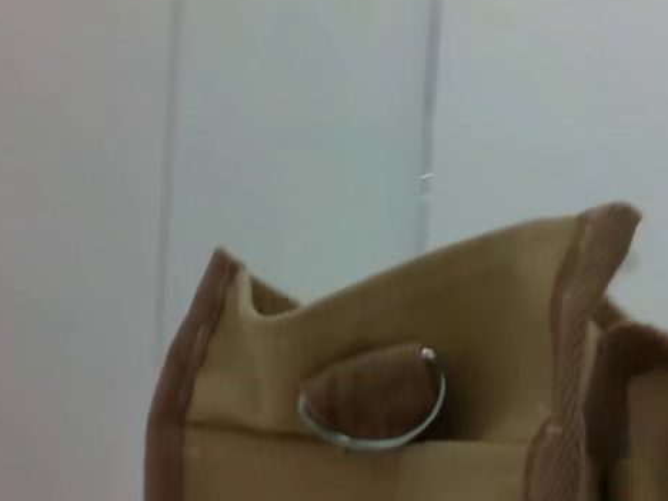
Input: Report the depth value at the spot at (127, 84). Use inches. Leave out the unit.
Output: 21.9
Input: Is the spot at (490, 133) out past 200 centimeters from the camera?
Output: No.
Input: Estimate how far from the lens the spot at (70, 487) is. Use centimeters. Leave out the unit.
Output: 52.9
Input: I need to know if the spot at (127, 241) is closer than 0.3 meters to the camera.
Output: No.
